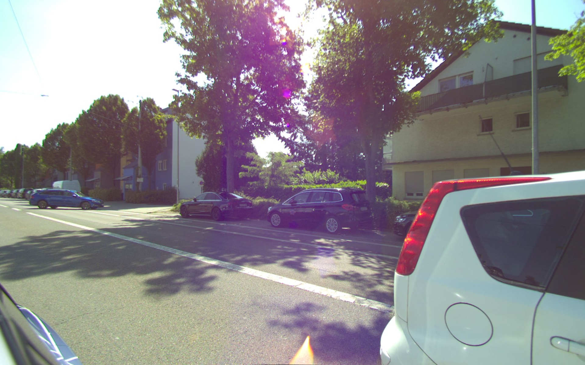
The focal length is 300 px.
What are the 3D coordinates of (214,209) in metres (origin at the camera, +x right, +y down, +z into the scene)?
(-3.72, 1.39, 15.33)

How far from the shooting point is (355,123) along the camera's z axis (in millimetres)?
12438

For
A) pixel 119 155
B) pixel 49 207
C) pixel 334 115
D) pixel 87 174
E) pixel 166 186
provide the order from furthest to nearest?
pixel 87 174, pixel 119 155, pixel 166 186, pixel 49 207, pixel 334 115

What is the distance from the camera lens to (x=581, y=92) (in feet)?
45.0

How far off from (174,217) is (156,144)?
17.7m

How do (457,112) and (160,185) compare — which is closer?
(457,112)

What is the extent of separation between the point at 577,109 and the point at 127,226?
66.8 ft

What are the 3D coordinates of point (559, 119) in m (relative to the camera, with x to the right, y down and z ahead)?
(12.74, -2.82, 14.24)

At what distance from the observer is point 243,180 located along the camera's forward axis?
25.5 meters

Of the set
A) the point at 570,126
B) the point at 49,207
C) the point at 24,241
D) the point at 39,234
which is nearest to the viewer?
the point at 24,241

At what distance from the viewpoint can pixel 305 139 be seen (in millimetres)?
42188

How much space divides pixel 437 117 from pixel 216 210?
14.1 meters

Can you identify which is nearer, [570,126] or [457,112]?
[570,126]

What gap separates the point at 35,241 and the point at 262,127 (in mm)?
13175

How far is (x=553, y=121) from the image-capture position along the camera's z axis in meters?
14.4

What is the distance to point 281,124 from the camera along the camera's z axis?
19820 mm

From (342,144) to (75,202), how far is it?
1009 inches

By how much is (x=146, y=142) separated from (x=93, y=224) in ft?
67.0

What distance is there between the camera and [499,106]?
15957mm

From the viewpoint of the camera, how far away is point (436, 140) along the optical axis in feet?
60.8

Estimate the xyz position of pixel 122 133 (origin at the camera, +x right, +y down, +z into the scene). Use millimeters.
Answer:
(-17655, -4999, 32511)

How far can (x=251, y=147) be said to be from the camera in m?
27.1

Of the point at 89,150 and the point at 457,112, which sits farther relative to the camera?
the point at 89,150
